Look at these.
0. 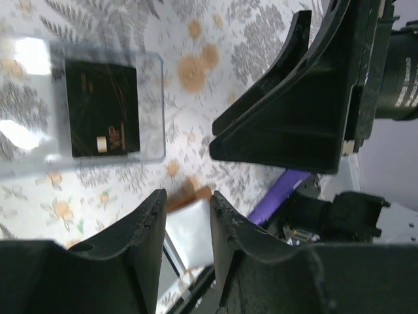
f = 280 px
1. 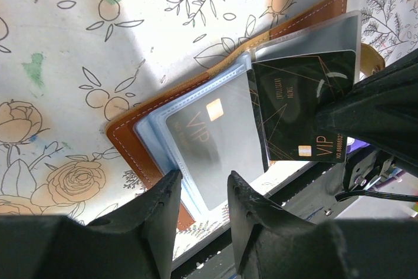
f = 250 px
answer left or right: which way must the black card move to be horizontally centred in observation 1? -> left
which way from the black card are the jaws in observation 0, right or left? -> right
